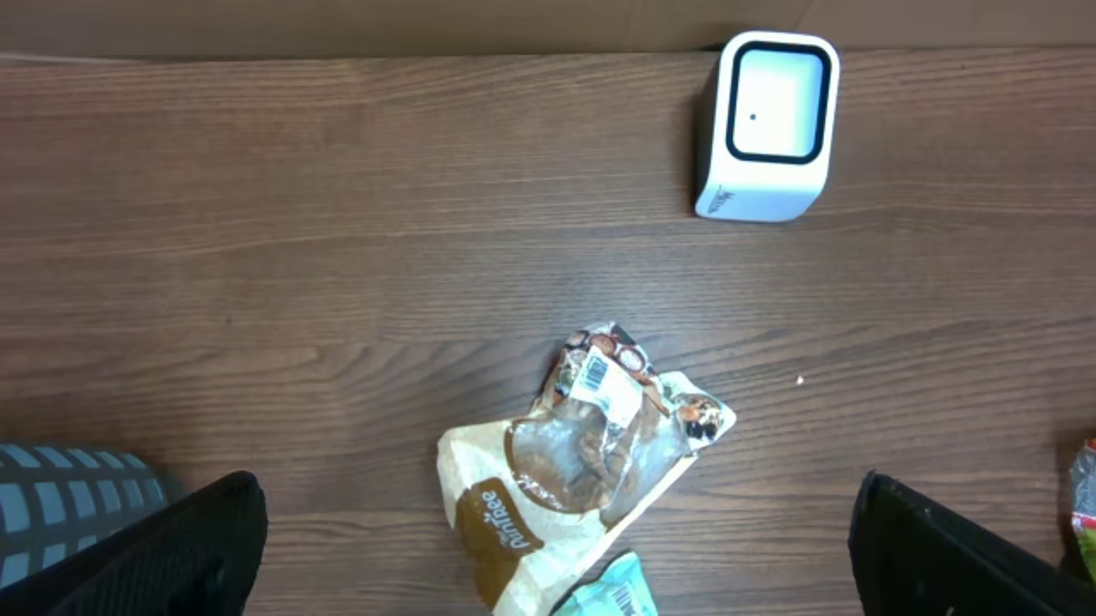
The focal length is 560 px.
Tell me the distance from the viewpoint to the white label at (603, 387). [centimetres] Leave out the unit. 40.5
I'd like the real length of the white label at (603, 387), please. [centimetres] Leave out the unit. 5.2
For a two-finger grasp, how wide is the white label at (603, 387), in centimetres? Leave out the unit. 3.2
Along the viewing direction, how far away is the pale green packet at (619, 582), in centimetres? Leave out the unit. 39.3
